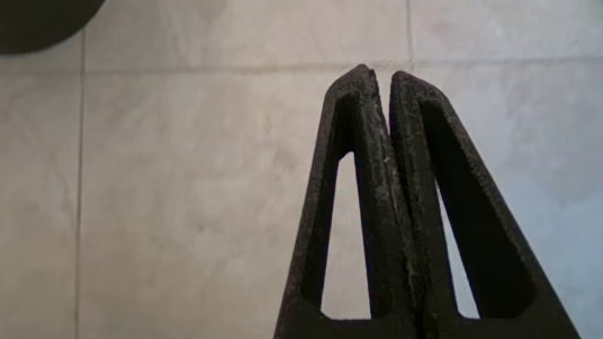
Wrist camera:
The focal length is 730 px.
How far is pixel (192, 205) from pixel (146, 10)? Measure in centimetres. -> About 18.8 cm, straight-line.
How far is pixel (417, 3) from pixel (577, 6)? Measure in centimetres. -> About 14.9 cm, straight-line.
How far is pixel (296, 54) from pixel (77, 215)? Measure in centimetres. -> About 24.5 cm, straight-line.
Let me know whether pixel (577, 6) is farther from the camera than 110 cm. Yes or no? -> No
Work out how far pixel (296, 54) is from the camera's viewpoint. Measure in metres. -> The depth is 0.666 m.
